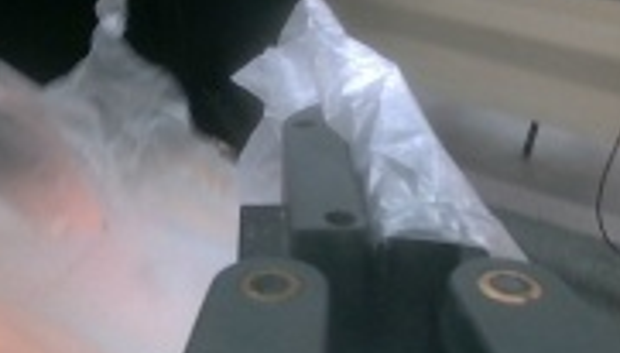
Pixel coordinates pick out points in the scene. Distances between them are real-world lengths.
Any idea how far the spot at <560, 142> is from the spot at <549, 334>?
They're about 2.12 m apart.

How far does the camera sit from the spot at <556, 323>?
Somewhere near 0.07 m.

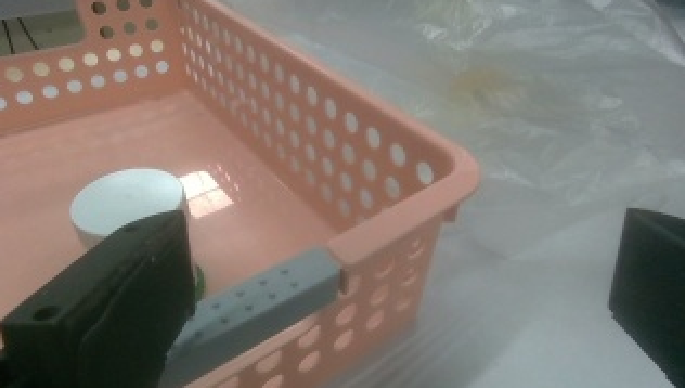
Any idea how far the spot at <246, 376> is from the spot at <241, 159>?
They're about 0.18 m apart.

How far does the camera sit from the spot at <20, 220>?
Somewhere near 0.25 m.

